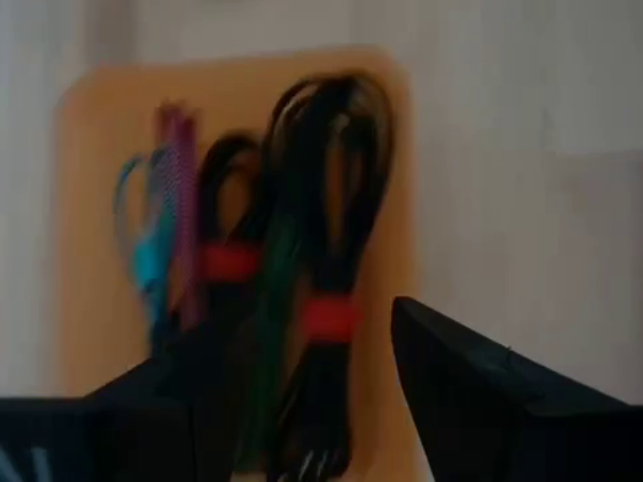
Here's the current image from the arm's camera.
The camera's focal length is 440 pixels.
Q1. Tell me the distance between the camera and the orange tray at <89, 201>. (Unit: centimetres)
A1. 21.4 cm

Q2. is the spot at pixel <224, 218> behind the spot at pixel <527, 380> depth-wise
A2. yes

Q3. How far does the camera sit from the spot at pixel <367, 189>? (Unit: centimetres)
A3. 16.7 cm

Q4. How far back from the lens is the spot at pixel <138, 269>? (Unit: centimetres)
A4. 18.0 cm

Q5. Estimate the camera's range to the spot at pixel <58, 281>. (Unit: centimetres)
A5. 21.2 cm

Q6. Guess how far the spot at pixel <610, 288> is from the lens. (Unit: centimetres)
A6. 20.3 cm

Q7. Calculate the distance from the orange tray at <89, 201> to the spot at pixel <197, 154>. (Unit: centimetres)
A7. 8.0 cm

